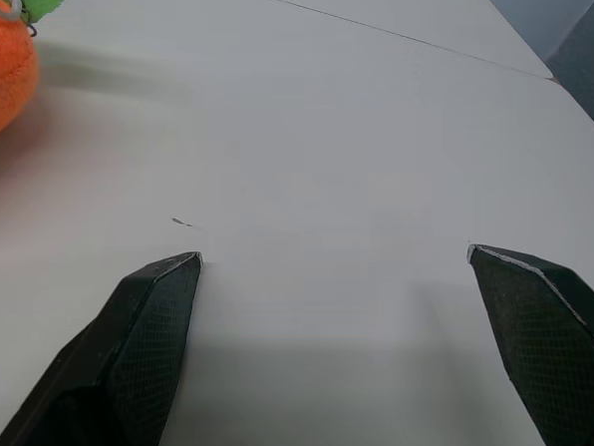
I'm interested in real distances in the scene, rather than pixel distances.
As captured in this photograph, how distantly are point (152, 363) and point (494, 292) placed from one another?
2.91 inches

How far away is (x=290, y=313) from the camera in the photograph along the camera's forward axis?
108 mm

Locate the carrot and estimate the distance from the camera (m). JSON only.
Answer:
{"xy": [4, 70], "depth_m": 0.103}

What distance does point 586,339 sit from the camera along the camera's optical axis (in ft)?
0.200

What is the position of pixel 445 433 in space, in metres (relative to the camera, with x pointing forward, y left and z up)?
(0.095, -0.036, -0.051)

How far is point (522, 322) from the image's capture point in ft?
0.253

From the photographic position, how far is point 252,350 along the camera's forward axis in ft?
0.325

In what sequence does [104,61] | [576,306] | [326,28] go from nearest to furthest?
1. [576,306]
2. [104,61]
3. [326,28]

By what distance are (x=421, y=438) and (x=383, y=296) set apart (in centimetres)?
3.8

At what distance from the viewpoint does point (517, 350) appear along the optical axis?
7.8 centimetres

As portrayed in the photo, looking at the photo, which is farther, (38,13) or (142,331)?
(38,13)

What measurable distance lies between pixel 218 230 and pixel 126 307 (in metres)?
0.054

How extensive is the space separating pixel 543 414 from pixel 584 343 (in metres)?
0.019

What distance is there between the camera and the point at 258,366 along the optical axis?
3.82 inches

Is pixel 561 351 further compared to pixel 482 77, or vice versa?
pixel 482 77

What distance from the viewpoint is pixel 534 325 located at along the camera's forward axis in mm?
73

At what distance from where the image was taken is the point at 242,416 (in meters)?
0.089

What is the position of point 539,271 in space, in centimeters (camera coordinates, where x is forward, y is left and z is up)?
(7.4, -4.6, -0.9)
